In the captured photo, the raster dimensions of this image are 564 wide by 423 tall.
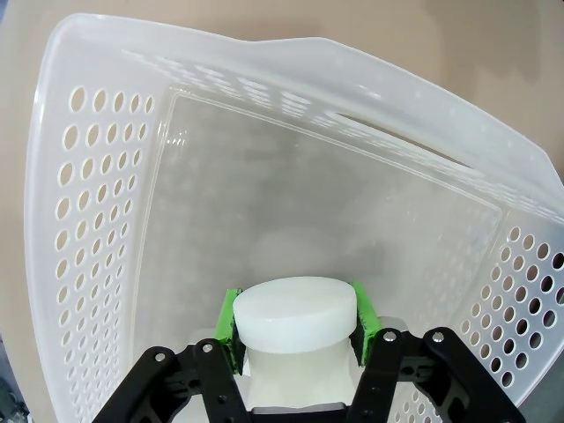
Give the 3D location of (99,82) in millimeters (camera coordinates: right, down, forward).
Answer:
(-57, -42, 83)

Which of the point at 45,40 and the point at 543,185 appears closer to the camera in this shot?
the point at 543,185

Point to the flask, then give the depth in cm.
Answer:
[295, 322], 11.2 cm

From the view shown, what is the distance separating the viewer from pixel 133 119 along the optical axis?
4.53 inches

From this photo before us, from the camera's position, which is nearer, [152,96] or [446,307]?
[152,96]

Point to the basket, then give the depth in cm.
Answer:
(98, 221), 11.5 cm

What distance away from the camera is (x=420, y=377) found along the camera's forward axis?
3.76 inches

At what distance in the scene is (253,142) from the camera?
0.140 meters

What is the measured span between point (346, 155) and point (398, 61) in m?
0.053

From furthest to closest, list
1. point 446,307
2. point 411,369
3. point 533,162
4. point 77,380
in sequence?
point 446,307 > point 77,380 > point 411,369 > point 533,162

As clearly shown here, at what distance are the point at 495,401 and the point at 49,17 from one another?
26.1cm

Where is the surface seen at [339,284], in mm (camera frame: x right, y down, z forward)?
(26, 30, 137)

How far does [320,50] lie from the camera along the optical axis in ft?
0.200

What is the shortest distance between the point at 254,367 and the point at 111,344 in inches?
3.79

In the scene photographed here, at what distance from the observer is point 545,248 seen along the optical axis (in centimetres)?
11.5

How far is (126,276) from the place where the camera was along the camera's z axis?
6.17 inches

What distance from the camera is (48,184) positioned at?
7.8 cm

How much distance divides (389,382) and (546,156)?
0.079 metres

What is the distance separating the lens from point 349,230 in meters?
0.152
